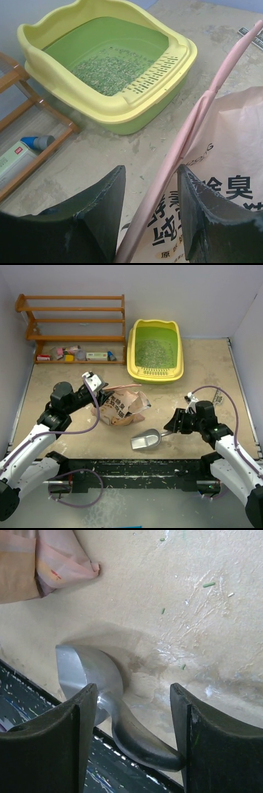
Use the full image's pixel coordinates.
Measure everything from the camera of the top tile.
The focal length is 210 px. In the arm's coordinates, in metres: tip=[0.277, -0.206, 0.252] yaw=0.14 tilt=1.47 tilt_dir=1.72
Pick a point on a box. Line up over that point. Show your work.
Box: pixel (110, 106)
Going straight down, the gripper lands at: (178, 236)
Gap right in the image ≈ -0.095 m
Gap up in the image ≈ 0.183 m
Image right, in the arm's axes = (cos(yaw), sin(yaw)) = (cos(0.14), sin(0.14)) = (0.990, 0.140)
Image up, in the arm's axes = (-sin(yaw), cos(yaw)) = (-0.140, 0.990)
Move = gap right · image right + gap up · image up = -0.095 · (0.990, 0.140) + 0.183 · (-0.140, 0.990) = (-0.120, 0.168) m
New position = tip + move = (0.277, -0.206) + (-0.120, 0.168) = (0.157, -0.038) m
Length of the move = √((-0.120)² + 0.168²) = 0.206 m
Lined up before the move (within 0.02 m)? 0.206 ≥ 0.02, so no
